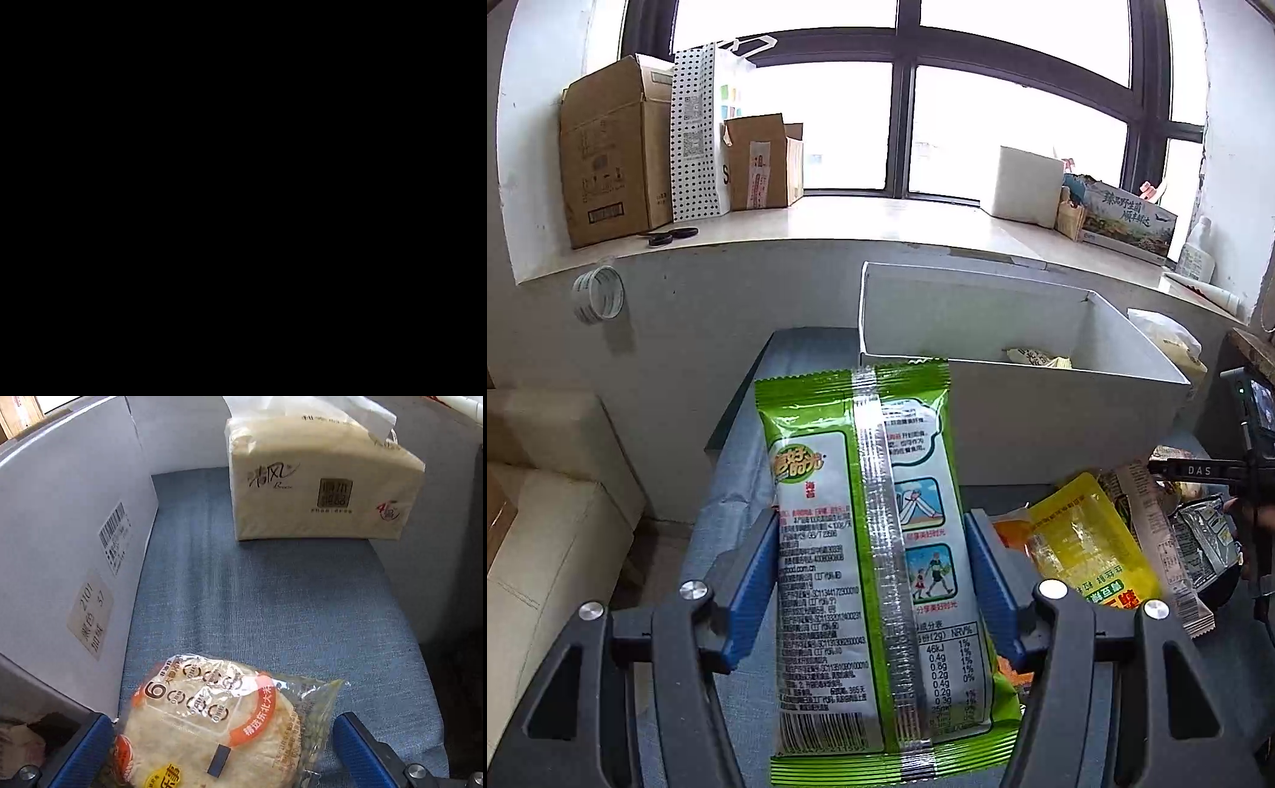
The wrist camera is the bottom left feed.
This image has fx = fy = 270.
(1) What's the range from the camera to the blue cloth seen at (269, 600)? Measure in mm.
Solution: About 160 mm.
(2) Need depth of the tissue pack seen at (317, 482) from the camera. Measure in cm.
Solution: 15.6 cm or so.
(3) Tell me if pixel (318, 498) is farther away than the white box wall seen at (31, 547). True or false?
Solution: true
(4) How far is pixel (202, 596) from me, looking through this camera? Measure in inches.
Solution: It's roughly 6.5 in from the lens.
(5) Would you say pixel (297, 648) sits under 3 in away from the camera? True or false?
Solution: false
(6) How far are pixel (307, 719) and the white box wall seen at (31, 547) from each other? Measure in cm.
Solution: roughly 12.3 cm
